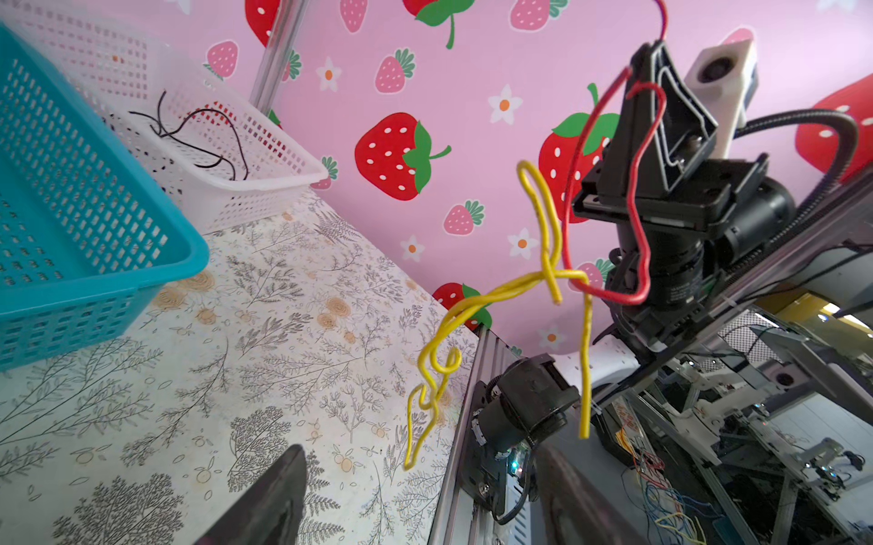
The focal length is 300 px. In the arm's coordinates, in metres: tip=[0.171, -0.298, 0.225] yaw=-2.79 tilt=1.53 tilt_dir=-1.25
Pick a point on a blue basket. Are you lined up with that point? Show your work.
Blue basket: at (98, 239)
Spot straight below the gripper: below the image
Offset right in the image ≈ -0.242 m
Offset up in the image ≈ 0.212 m
Image right, in the arm's axes = (cos(yaw), sin(yaw)) = (cos(-2.79), sin(-2.79)) = (-0.939, -0.344)
Image up, in the arm's axes = (-sin(yaw), cos(yaw)) = (0.344, -0.939)
Move = offset right * image right + offset up * image up = -0.242 * (-0.939, -0.344) + 0.212 * (0.344, -0.939) = (0.300, -0.116) m
Target = tip + move = (0.171, -0.298) + (0.300, -0.116) = (0.471, -0.414) m
Distance to move = sqrt(0.300^2 + (-0.116)^2) = 0.322 m
Lined up (within 0.02 m)? 0.322 >= 0.02, so no
